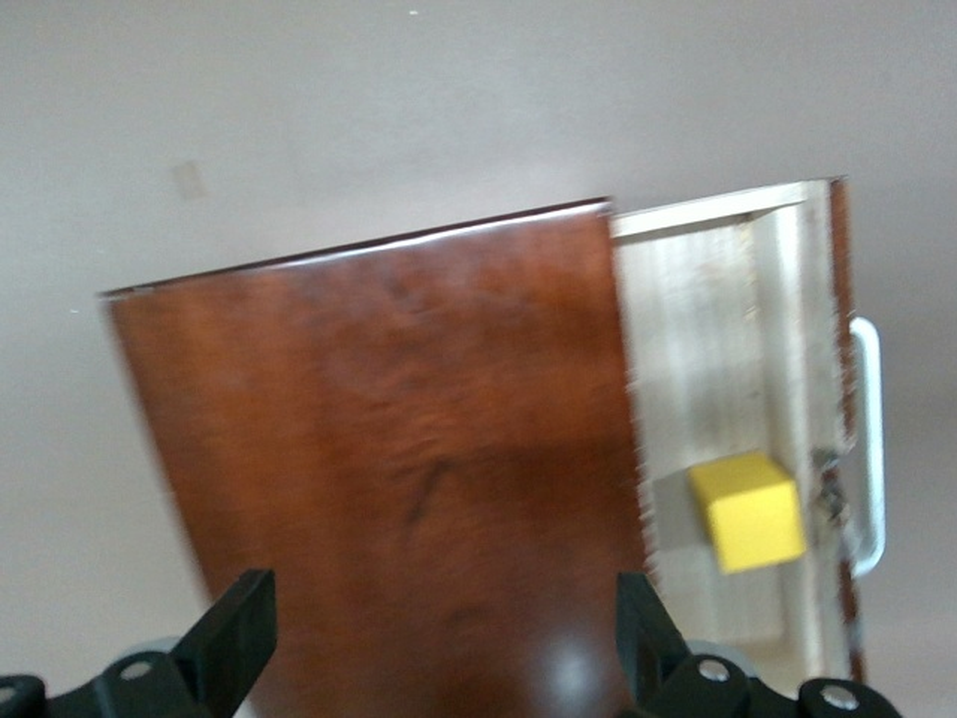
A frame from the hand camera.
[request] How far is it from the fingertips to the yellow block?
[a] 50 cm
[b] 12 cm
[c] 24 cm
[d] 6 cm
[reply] c
